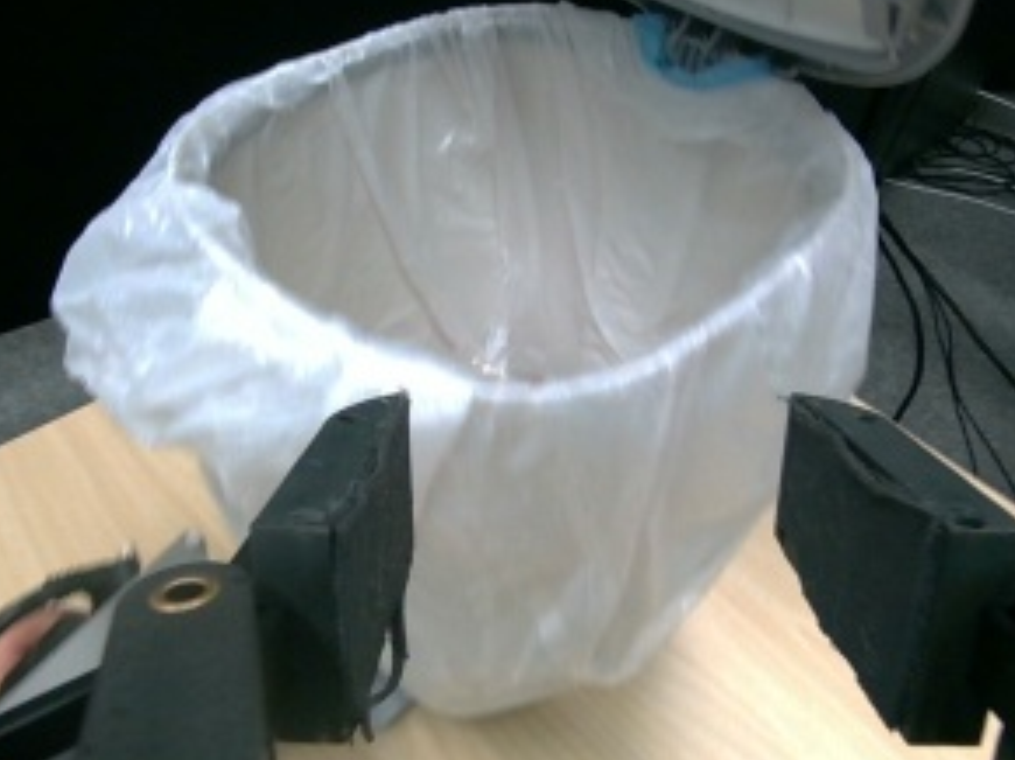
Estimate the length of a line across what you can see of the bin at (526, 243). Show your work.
Real span ≈ 22.9 cm
Edge pixels: (267, 72), (750, 525)
Apparent span = √((750 − 267)² + (525 − 72)²) = 662 px
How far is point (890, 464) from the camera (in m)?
0.080
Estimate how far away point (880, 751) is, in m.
0.358
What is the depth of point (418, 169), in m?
0.332
